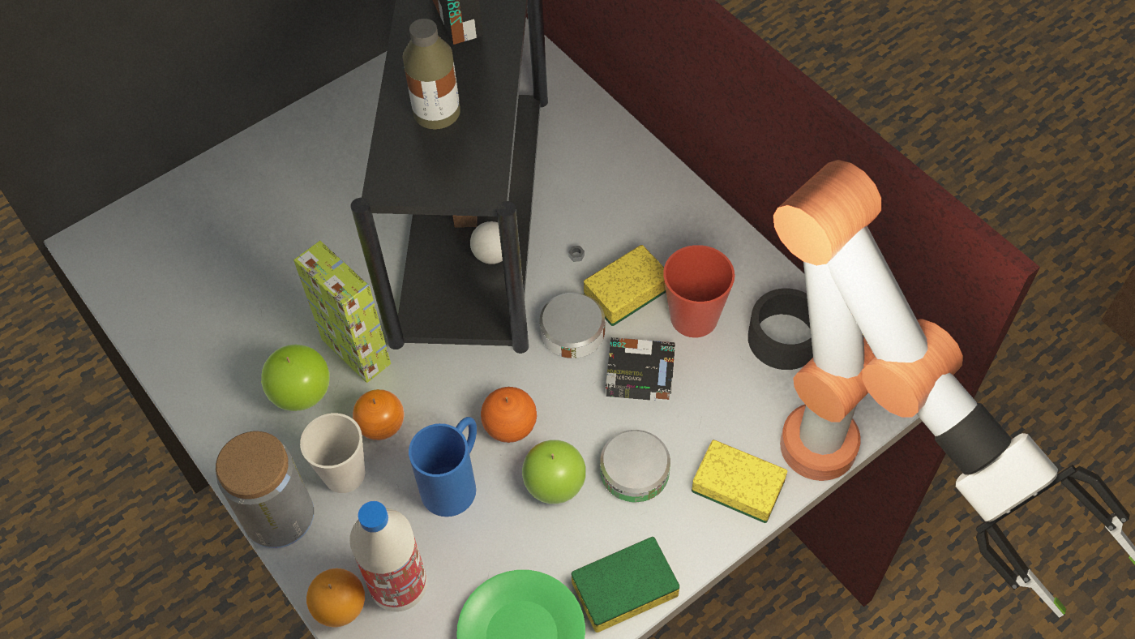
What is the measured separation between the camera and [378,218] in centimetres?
177.7

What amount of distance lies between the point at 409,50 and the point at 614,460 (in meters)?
0.537

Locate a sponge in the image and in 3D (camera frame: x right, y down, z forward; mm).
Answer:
(627, 285), at (78, -45, 1663)

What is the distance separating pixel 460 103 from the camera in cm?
149.6

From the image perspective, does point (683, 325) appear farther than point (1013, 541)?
No

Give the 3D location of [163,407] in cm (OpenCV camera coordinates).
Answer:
(-51.8, 11.3, 162.1)

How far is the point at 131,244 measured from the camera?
1.763 meters

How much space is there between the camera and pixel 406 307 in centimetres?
167.7

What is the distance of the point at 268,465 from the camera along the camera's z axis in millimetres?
1405

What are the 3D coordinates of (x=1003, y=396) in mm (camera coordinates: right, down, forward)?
(870, 155, 2529)

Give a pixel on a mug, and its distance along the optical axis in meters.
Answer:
(443, 457), 1.540 meters

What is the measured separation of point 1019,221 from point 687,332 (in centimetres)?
140.6

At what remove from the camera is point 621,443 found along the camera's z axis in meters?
1.538

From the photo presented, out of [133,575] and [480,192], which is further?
[133,575]

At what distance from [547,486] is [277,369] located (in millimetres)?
367

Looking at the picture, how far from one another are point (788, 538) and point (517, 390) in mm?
1003

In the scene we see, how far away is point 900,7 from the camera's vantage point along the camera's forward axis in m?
3.121

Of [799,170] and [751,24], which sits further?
[751,24]

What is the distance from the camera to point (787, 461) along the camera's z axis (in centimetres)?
154.7
